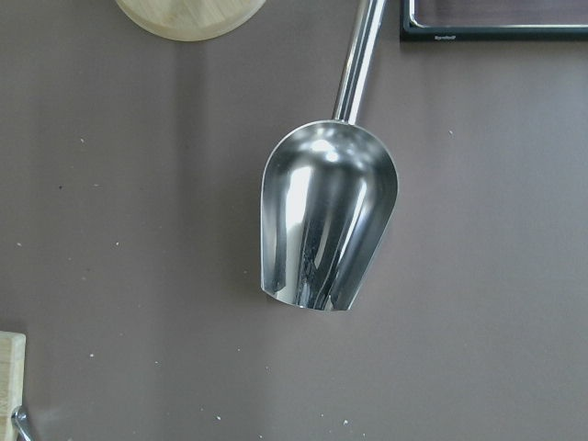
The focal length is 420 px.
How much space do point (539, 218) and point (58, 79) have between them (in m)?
0.407

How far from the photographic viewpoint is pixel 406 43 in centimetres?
33.7

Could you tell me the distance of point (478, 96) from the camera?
33.4cm

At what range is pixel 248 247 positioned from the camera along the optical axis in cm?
34.5

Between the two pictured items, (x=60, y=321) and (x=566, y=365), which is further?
(x=60, y=321)

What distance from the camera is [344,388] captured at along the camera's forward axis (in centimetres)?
33.9

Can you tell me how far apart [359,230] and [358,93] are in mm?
97

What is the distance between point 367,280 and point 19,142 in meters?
0.312

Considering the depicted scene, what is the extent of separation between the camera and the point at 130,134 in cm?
35.1

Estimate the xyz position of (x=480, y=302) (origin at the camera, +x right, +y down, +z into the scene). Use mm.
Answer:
(145, 65, 332)

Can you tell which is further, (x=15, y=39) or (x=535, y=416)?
(x=15, y=39)

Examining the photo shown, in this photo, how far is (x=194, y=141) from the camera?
34.8 cm

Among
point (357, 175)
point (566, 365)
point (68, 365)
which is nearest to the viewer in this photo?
point (357, 175)

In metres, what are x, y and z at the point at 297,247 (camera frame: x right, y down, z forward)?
(0.002, 0.021, 0.318)

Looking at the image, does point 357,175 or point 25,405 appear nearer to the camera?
point 357,175

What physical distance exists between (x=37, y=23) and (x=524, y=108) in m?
0.406

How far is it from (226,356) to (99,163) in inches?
7.53

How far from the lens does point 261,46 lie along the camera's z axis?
34.5 cm

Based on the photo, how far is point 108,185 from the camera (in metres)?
0.352

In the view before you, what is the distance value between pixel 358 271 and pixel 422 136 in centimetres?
11.9

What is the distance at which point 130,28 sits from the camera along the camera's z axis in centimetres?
35.2

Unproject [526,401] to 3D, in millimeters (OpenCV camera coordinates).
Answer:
(181, 143, 330)

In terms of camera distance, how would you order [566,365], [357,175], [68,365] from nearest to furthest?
[357,175] < [566,365] < [68,365]
